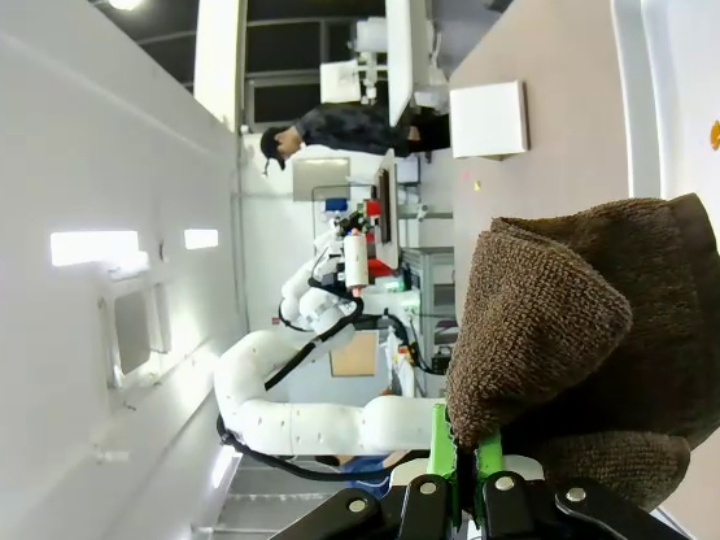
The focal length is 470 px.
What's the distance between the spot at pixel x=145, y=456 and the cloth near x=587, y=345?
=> ~3508 mm
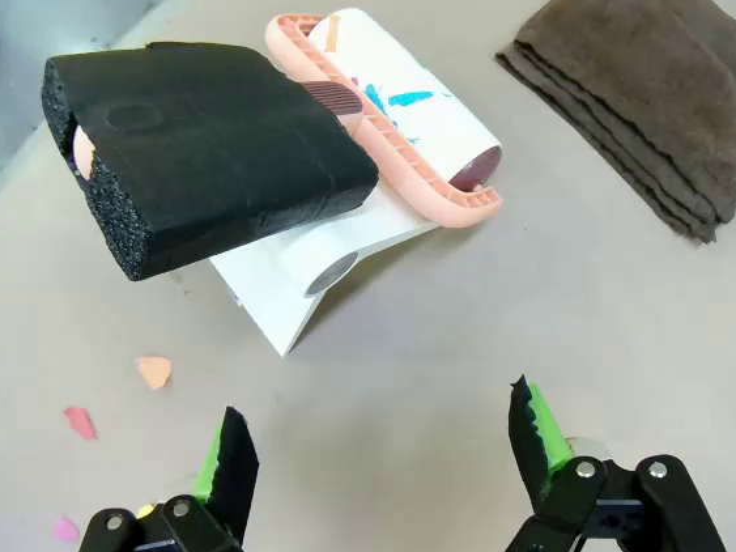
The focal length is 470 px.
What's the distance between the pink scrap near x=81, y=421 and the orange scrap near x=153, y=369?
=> ~70 mm
